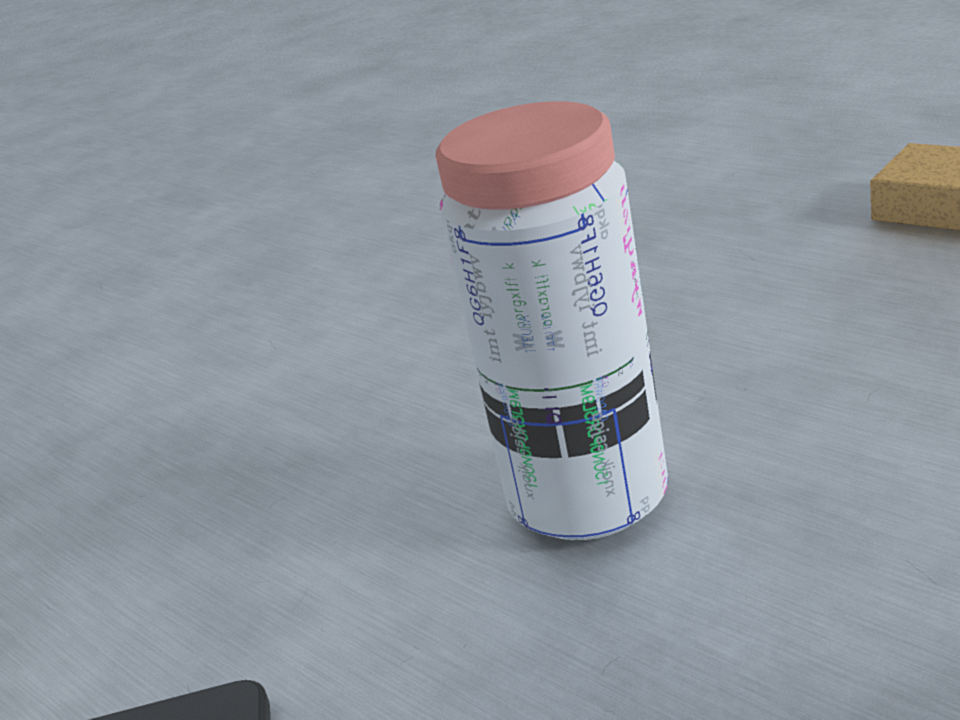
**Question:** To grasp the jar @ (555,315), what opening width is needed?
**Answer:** 2.3 inches.

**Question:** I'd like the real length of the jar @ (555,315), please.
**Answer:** 6.0 inches.

